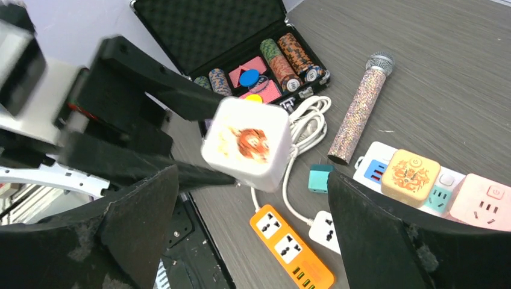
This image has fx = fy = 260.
When the white cube socket at <245, 150> is pulled away from the white plastic power strip at <371, 165>, which side of the white cube socket at <245, 150> goes last, right or left? Answer: Right
With pixel rows counted downward from the top edge, which has the smaller row number, the pink plug at <479, 209> or the white plastic power strip at <371, 165>? Answer: The white plastic power strip
If I stand where the camera is, which way do I move my hand to go from the white plastic power strip at <371, 165> to the white cube socket at <245, 150>, left or right? Answer: Left
If the white plastic power strip at <371, 165> and the white cube socket at <245, 150> swapped places, would the white plastic power strip at <371, 165> look bigger to the camera afterward? Answer: Yes
